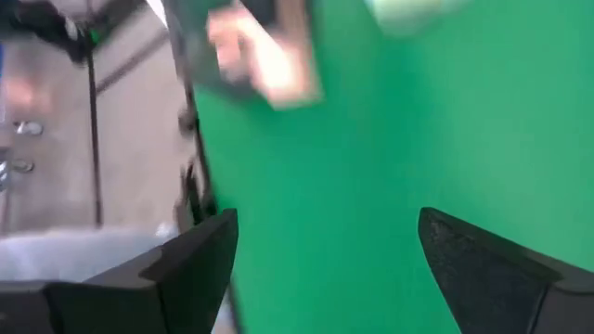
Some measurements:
Q1. The surface at [377, 76] from the surface at [395, 127], distance? Reply in plain English.
A1. It comes to 6.2 cm.

Q2. From the camera, how far is the surface at [459, 48]? Reply in plain English.
A2. That's 28.8 cm.

Q3. Tell me which of the surface at [377, 76] and the surface at [250, 154] is more distant from the lens. Reply in plain English.
A3. The surface at [250, 154], I'd say.

Q4. What's the camera depth reading for the surface at [395, 127]? Reply in plain English.
A4. Depth: 30.4 cm.

Q5. the surface at [300, 158] further than 90 cm from cam
Answer yes or no.
A5. no

Q6. From this vantage point, how far off is the surface at [255, 104]? Reply in plain English.
A6. It's about 39.7 cm away.

Q7. Range to the surface at [456, 214]? Reply in plain English.
A7. The depth is 26.5 cm.

Q8. Straight-line distance, the surface at [300, 158] to the surface at [456, 214]? Reply in plain English.
A8. That's roughly 17.1 cm.

